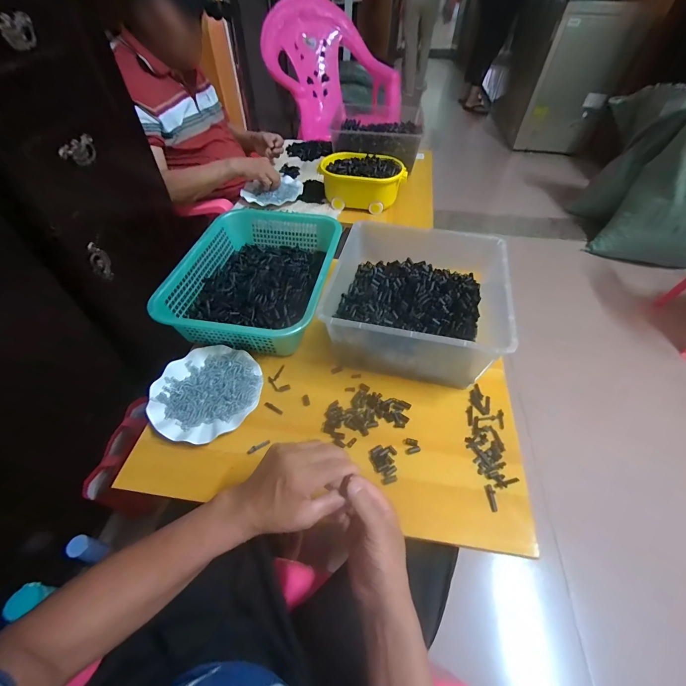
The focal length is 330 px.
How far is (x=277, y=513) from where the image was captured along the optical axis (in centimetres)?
34.4

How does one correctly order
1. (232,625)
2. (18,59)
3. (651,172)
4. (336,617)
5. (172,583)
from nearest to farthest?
1. (172,583)
2. (232,625)
3. (336,617)
4. (18,59)
5. (651,172)

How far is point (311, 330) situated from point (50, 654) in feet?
1.640

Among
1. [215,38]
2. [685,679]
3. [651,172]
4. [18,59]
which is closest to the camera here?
[18,59]

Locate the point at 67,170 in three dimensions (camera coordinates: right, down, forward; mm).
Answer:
(-523, -327, 632)

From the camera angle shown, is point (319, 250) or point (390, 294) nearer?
point (390, 294)

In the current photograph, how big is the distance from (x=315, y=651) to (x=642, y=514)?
1.056m

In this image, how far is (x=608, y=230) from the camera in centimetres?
166.7

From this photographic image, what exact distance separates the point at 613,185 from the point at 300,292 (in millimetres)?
1902

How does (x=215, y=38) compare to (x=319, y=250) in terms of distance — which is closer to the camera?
(x=319, y=250)

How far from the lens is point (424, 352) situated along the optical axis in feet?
1.908

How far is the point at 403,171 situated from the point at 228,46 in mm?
1151

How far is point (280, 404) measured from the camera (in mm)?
569

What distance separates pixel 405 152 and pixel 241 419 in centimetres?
103.3

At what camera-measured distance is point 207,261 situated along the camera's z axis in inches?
28.68

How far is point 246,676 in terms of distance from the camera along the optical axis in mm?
363

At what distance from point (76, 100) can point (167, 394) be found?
1.928 feet

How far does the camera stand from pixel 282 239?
0.824m

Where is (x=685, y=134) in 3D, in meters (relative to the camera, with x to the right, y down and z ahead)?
(1.388, -0.843, 1.351)

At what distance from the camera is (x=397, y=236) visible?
2.324ft

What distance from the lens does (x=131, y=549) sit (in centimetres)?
33.7

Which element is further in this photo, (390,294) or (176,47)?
(176,47)

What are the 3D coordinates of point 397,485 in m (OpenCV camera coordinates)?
(0.079, 0.206, 0.483)
